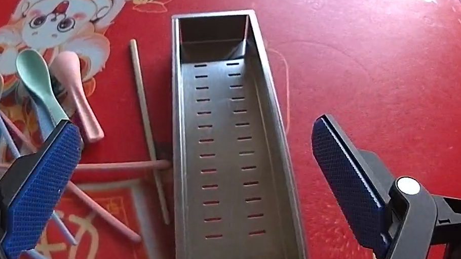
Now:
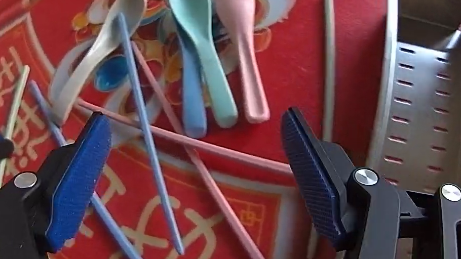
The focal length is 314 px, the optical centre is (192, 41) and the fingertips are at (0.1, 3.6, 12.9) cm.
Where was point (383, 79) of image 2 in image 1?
[173, 91]
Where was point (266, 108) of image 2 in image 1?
[101, 130]
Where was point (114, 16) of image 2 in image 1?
out of view
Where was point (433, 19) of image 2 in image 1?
[220, 38]
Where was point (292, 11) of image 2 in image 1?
[108, 61]
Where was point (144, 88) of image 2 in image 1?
[15, 141]
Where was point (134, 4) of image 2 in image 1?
out of view
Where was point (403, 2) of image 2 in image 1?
[189, 33]
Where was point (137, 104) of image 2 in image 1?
[14, 152]
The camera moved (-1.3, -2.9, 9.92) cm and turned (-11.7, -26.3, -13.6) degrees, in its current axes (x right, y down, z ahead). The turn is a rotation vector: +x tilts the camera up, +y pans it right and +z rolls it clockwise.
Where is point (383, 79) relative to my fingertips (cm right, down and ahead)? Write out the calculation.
In image 1: (173, 91)
Lens distortion: too large to triangulate
Estimated depth ≈ 17.5 cm
Right of the camera ≈ 12.4 cm
Down from the camera ≈ 2.5 cm
From the fingertips = (right, down, depth) - fingertips = (12.4, 2.5, 17.5) - (0.1, 3.6, 12.9) = (12.3, -1.1, 4.6) cm
Between the fingers? no
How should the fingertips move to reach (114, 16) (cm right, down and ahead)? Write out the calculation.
In image 1: out of view, so can't triangulate
Estimated depth ≈ 30.6 cm
Right of the camera ≈ -7.8 cm
Down from the camera ≈ -2.5 cm
From the fingertips = (right, down, depth) - fingertips = (-7.8, -2.5, 30.6) - (0.1, 3.6, 12.9) = (-7.9, -6.1, 17.7) cm
Between the fingers? no
